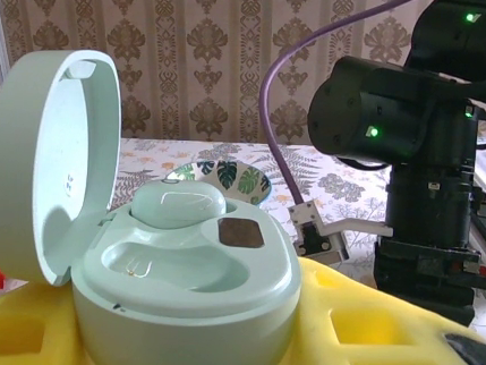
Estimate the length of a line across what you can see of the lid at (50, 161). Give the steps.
True size ≈ 3.7 cm
Edges: (35, 282), (64, 50)
Apparent size = √((64 - 35)² + (282 - 50)²) = 234 px
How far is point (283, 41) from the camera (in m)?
0.711
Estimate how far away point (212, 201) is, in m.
0.095
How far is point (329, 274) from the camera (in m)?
0.080
